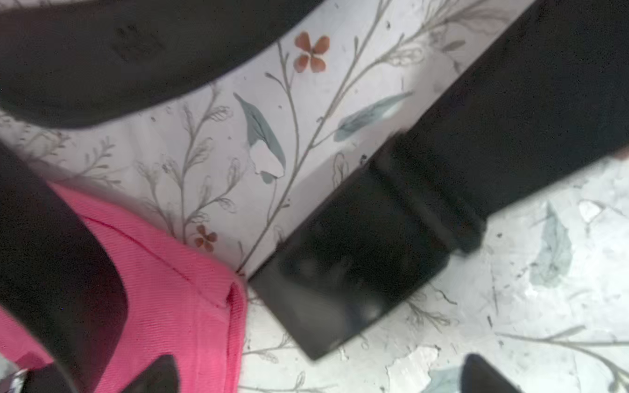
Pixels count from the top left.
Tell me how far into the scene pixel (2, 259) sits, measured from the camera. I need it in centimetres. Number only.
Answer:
10.3
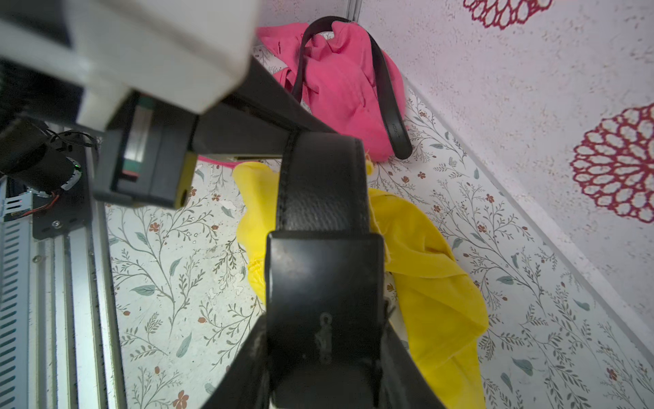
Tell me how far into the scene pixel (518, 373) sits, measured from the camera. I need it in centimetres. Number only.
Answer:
34.3
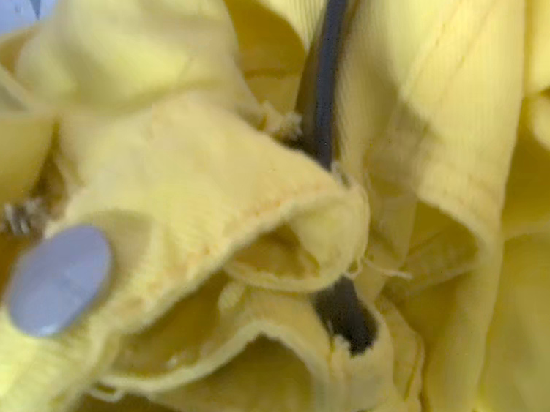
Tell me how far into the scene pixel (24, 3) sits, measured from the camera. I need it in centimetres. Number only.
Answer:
24.3
